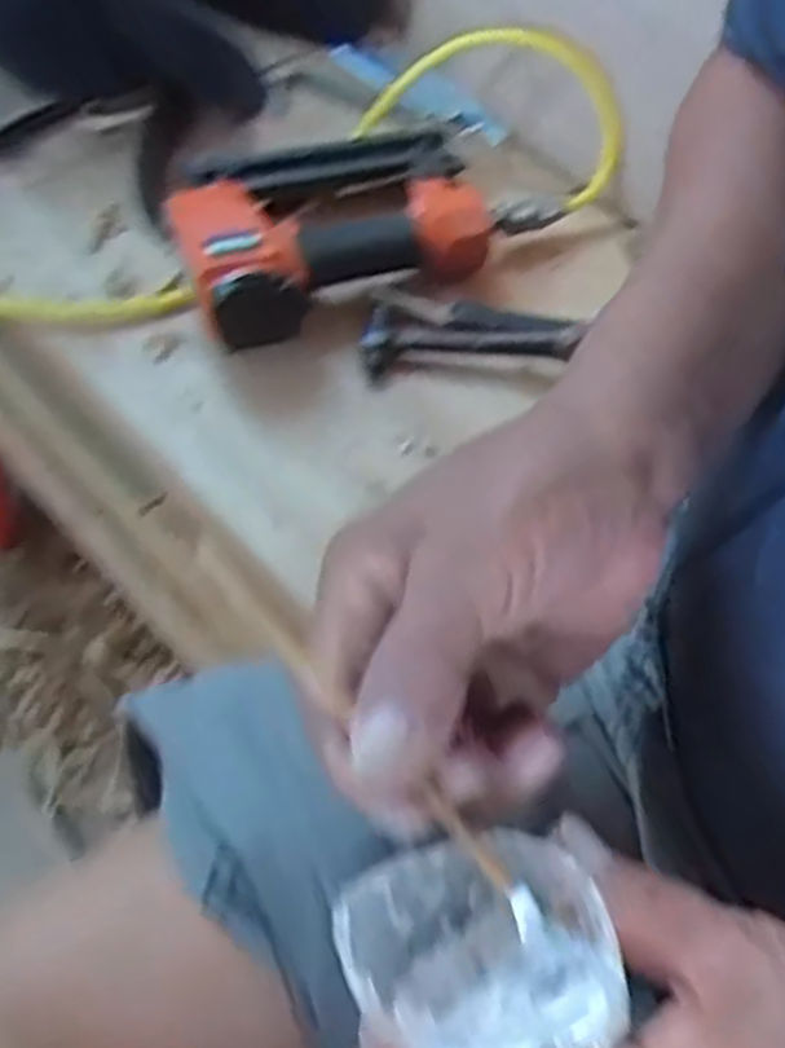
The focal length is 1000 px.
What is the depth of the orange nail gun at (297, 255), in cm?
64.6
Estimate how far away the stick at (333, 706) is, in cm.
23.7
